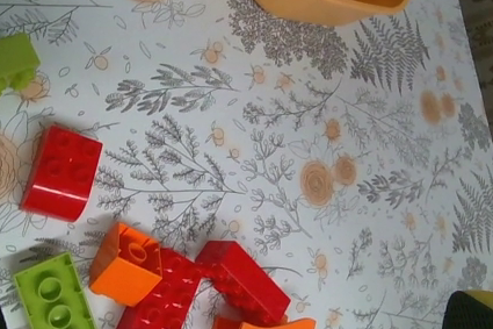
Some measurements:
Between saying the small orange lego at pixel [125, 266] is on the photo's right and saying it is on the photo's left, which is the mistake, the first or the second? the first
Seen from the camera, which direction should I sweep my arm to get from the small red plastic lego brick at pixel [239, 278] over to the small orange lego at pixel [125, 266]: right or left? left
